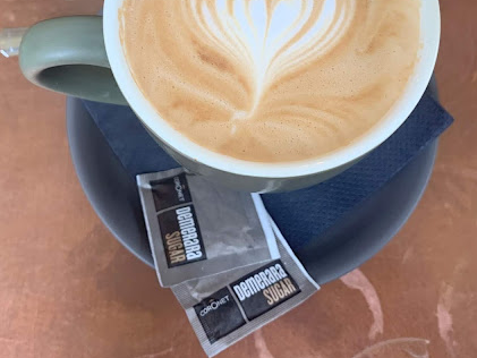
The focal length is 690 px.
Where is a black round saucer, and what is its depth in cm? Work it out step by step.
Location: (314, 254)
Endpoints: (79, 179), (402, 223)
Size in pixels = √((402 - 79)² + (223 - 179)²) = 326 px
Physical size ≈ 12.7 cm
Depth = focal length · physical size / size in pixels = 690 · 12.7 / 326 = 26.9 cm
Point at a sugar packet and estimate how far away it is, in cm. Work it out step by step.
Location: (244, 298)
Endpoints: (189, 322), (305, 270)
Size in pixels = √((305 - 189)² + (322 - 270)²) = 127 px
Physical size ≈ 4.8 cm
Depth = focal length · physical size / size in pixels = 690 · 4.8 / 127 = 26.1 cm
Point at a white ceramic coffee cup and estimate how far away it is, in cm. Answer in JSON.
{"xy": [146, 109], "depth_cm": 21.6}
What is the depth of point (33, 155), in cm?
30.8
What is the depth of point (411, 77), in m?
0.217
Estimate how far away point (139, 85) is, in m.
0.222
